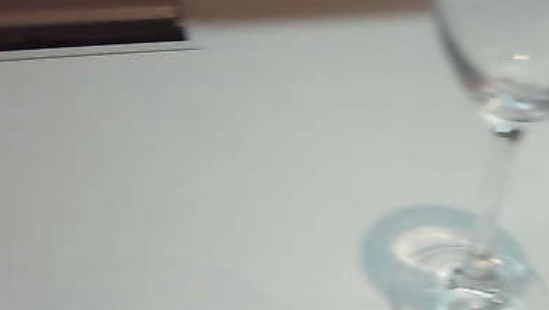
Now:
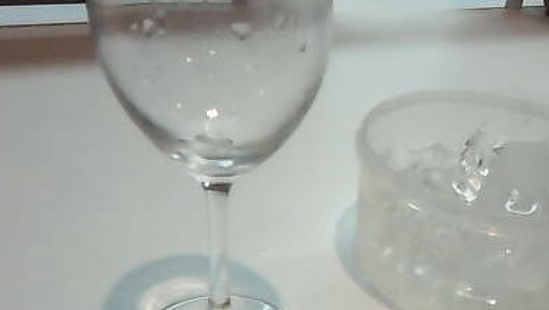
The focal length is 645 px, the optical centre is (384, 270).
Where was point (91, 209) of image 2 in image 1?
[348, 156]
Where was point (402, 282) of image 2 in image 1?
out of view
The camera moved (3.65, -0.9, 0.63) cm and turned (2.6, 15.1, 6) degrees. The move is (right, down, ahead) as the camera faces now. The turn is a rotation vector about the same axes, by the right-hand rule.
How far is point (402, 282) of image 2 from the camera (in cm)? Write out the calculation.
In image 1: out of view, so can't triangulate
Depth ≈ 32.6 cm
